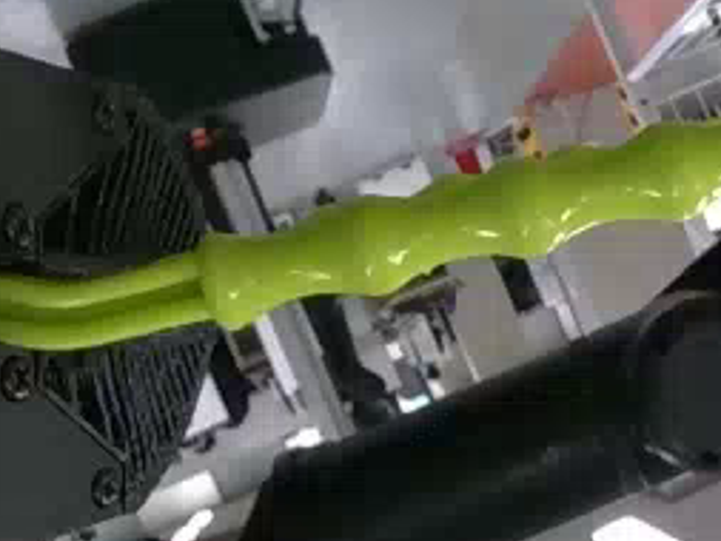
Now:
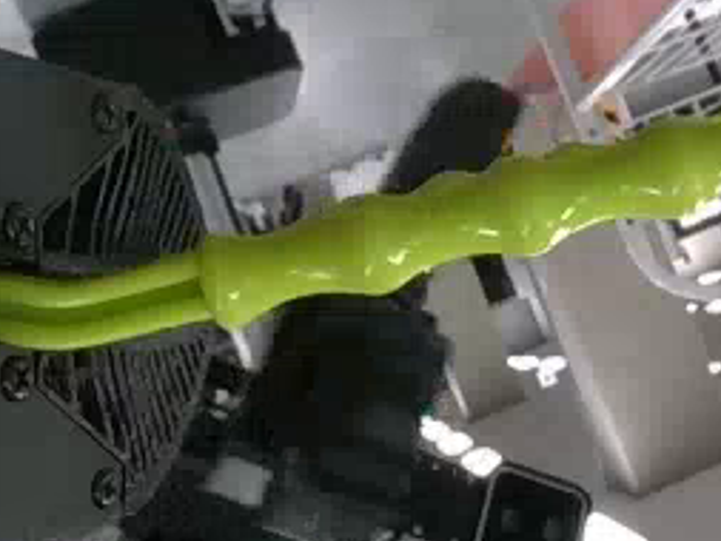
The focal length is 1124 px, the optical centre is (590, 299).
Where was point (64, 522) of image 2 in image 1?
on the gripper
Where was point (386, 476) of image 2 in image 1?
moved
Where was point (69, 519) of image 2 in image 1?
on the gripper
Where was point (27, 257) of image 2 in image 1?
on the gripper
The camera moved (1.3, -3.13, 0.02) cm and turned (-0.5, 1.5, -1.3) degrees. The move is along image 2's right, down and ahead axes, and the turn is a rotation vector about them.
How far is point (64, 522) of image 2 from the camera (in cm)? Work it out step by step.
In image 1: it moves with the camera, so can't triangulate
Depth ≈ 16.3 cm
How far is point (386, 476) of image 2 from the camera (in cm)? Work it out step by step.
In image 1: it moved, so can't triangulate
Depth ≈ 38.9 cm
